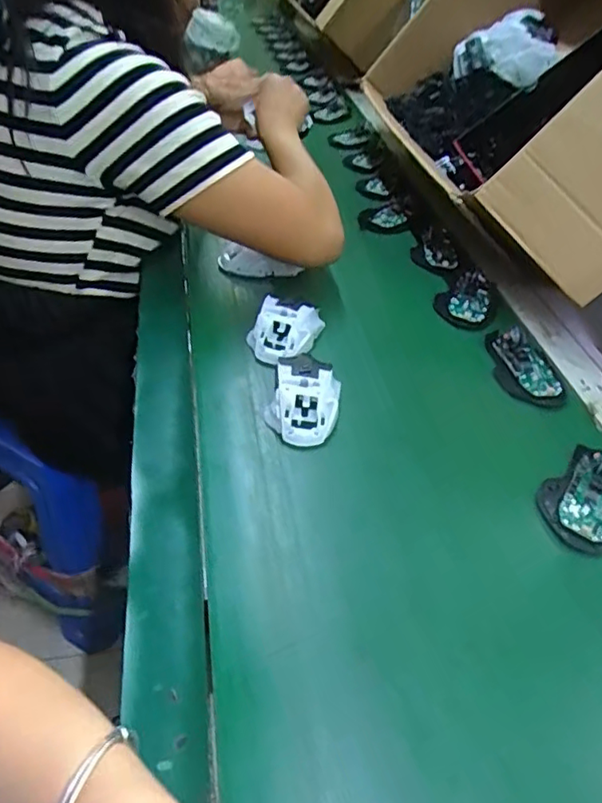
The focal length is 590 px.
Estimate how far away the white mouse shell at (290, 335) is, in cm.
63.0
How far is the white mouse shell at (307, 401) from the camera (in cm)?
55.4
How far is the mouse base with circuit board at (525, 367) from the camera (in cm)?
64.2
